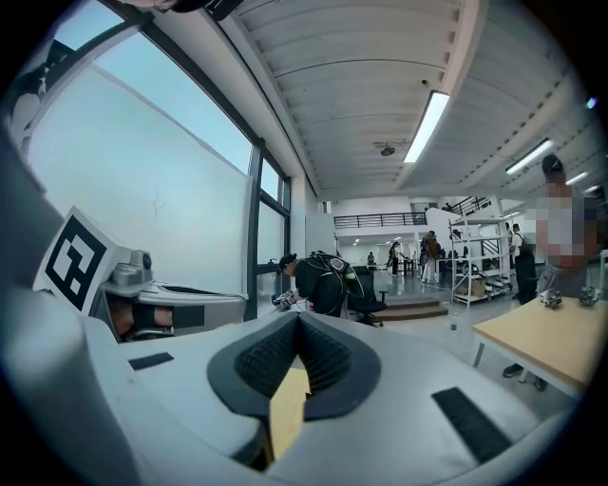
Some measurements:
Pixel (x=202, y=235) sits eight hundred eighty-four millimetres from the camera.
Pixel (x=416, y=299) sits two thousand three hundred twenty-six millimetres from the camera.
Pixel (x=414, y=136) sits one thousand one hundred seventy-five millimetres from the camera.
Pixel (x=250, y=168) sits one thousand four hundred twenty-one millimetres from the camera.
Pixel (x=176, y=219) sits six hundred ninety-one millimetres from the camera.
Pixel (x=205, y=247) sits nine hundred seven millimetres from the camera.
